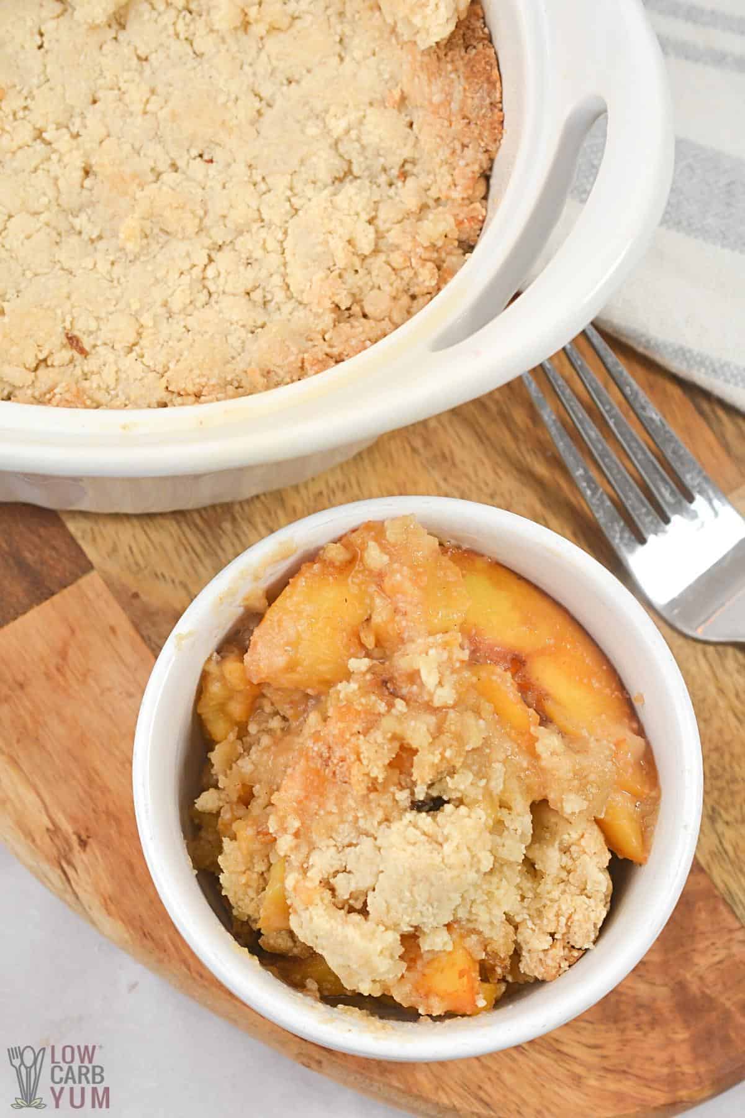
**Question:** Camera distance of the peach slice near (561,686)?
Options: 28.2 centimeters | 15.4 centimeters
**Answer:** 28.2 centimeters

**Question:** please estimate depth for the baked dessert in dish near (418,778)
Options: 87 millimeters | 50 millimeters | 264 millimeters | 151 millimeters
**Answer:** 264 millimeters

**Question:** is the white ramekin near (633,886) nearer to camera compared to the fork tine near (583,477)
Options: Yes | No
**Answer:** Yes

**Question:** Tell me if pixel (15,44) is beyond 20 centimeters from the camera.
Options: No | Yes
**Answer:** Yes

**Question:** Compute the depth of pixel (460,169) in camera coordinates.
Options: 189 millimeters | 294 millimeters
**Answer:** 294 millimeters

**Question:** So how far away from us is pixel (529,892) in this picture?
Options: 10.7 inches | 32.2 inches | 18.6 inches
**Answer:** 10.7 inches

